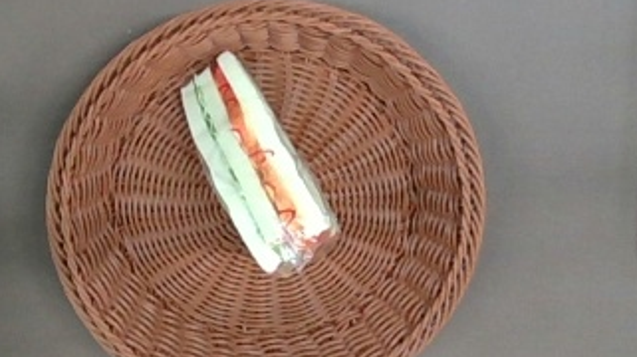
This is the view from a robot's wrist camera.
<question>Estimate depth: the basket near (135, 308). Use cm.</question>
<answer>55.7 cm from the camera.</answer>
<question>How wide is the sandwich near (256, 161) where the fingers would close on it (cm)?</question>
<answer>It measures about 5.4 cm.</answer>
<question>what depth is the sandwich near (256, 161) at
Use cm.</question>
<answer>I'd estimate 47.3 cm.</answer>
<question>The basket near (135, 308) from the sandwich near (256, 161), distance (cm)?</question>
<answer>About 16.1 cm.</answer>
